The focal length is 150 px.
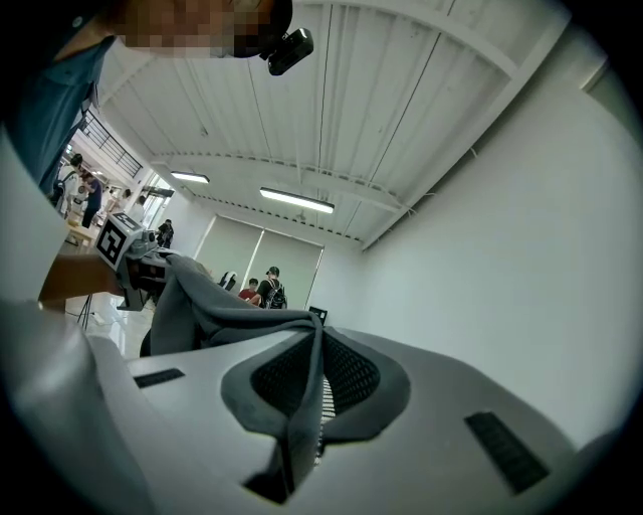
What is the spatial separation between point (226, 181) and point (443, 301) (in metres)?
3.833

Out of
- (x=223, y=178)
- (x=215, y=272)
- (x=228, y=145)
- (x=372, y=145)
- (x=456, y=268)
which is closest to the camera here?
(x=456, y=268)

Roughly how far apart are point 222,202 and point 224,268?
1824 millimetres

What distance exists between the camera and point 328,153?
1.569 metres

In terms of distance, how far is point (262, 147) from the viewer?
65.38 inches

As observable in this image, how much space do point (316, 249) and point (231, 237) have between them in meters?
2.323

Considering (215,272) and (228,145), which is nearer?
(228,145)

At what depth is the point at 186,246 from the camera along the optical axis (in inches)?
131.70

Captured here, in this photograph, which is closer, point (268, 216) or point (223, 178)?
point (223, 178)

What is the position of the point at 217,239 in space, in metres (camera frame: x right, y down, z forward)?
(-2.873, -0.434, 3.657)

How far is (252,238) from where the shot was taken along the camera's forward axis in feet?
12.209

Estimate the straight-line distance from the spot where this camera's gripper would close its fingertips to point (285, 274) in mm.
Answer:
3588

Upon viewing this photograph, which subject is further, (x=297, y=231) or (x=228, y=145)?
(x=297, y=231)

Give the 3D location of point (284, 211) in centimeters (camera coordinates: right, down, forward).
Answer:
(-86.0, -99.8, 331.4)

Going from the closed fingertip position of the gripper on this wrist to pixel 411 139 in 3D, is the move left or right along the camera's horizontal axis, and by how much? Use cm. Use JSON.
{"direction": "right", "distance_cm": 82.5}

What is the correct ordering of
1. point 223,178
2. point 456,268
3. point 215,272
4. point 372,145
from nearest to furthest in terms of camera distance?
point 456,268
point 372,145
point 223,178
point 215,272

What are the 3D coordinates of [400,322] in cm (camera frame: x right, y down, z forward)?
(83.4, 71.6, 145.6)

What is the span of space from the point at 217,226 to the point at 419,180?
15.219 ft

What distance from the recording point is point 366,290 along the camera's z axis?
9.402ft

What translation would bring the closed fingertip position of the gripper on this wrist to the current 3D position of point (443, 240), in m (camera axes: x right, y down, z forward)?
(1.062, -0.183, 1.015)

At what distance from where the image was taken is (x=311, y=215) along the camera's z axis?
3.136 m

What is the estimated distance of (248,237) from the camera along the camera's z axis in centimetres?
372.3

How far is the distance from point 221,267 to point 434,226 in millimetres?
4379

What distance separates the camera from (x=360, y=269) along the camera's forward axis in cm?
345.3

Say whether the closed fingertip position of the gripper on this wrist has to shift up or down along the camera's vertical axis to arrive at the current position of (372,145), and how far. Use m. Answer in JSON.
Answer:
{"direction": "up", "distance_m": 1.181}

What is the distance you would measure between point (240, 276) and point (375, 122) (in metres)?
3.902

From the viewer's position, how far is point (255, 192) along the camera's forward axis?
280.6 centimetres
